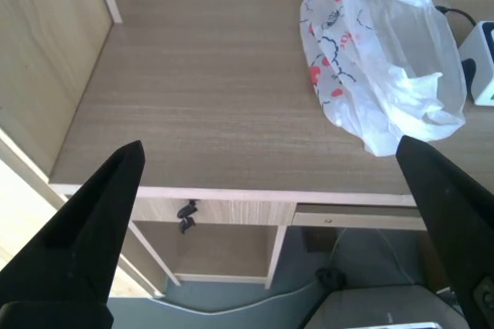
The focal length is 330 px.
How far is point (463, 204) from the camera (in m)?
0.090
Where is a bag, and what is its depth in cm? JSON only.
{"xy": [379, 67], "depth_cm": 34.8}
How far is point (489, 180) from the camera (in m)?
0.407
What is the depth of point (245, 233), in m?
0.977
